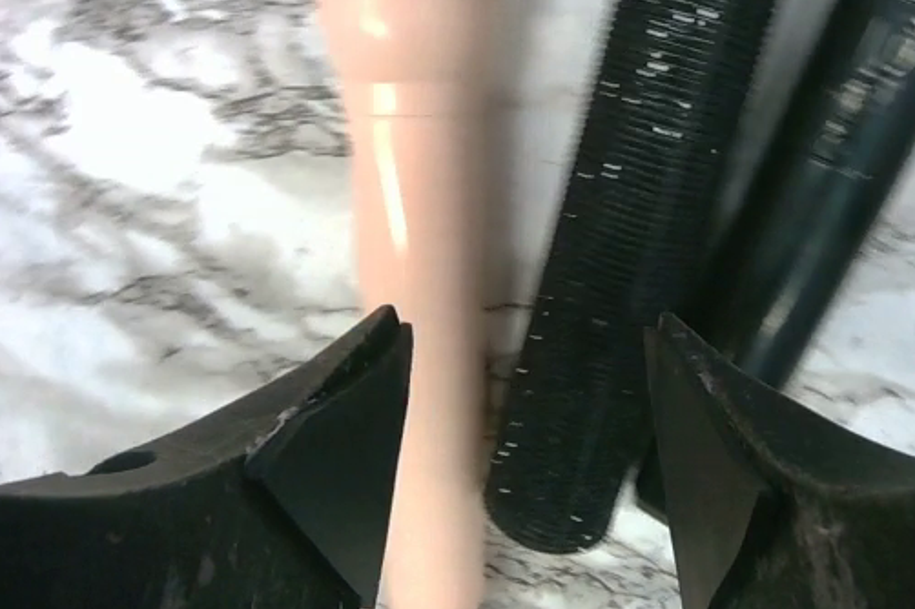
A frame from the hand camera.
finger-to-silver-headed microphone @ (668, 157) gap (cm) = 5
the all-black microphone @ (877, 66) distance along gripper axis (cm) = 5
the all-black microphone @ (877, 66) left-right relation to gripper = right
